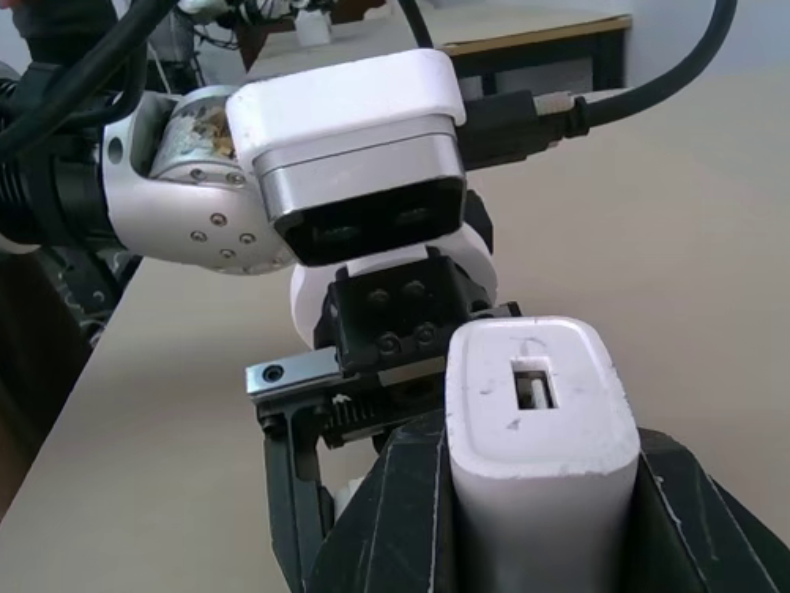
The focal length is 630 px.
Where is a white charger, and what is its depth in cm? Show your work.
Pixel: (535, 475)
Edges: (460, 517), (628, 505)
Size in pixels = √((628 - 460)² + (517 - 505)²) = 168 px
True size ≈ 1.9 cm
Depth = focal length · true size / size in pixels = 630 · 1.9 / 168 = 7.1 cm
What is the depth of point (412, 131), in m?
0.112
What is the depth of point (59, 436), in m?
0.285
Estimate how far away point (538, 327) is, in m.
0.095
